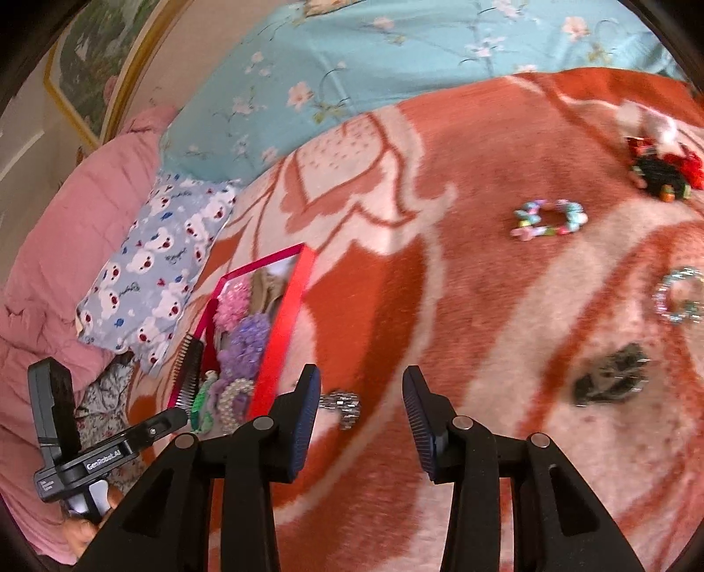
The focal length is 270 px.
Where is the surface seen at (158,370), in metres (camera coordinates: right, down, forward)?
(-0.446, 0.154, 0.476)

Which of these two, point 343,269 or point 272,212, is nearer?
point 343,269

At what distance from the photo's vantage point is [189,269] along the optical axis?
0.57 metres

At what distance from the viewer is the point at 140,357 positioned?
48.7 centimetres

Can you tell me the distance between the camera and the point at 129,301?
0.46m

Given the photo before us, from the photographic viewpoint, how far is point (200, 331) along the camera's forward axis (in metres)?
0.40

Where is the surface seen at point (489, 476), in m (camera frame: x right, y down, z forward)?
(0.034, 0.045, 0.053)

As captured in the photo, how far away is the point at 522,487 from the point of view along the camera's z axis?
5.4cm

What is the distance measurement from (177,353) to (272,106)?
560mm

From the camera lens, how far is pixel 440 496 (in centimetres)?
12.0

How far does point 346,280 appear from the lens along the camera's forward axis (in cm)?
32.3

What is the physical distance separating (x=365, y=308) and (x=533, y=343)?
0.578 ft

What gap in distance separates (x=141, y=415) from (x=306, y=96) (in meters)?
0.78

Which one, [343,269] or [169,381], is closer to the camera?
[343,269]

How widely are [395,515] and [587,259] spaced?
224 mm

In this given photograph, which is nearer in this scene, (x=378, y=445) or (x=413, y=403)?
(x=413, y=403)

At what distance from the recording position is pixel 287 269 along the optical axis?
391mm
